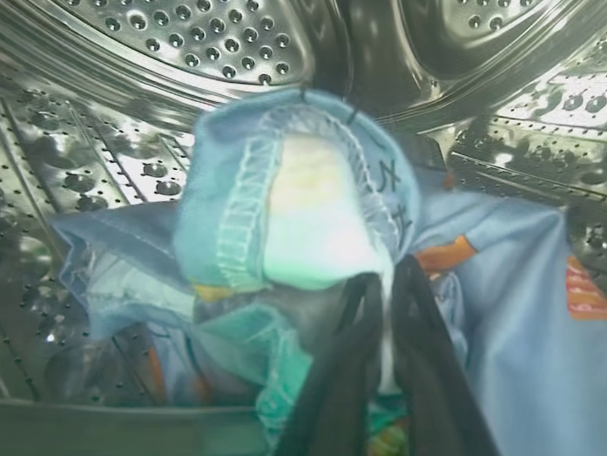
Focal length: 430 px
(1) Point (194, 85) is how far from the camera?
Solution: 33.8 centimeters or so.
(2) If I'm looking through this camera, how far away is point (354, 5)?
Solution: Estimated at 27.7 centimeters.
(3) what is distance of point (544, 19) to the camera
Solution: It's roughly 27.1 centimeters from the lens.
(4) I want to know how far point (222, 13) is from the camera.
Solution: Roughly 30.7 centimeters from the viewpoint.
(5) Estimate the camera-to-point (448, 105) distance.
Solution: I'd estimate 32.0 centimeters.
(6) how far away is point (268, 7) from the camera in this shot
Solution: Its depth is about 30.0 centimeters.
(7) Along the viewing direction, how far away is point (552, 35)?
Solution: Somewhere near 27.5 centimeters.
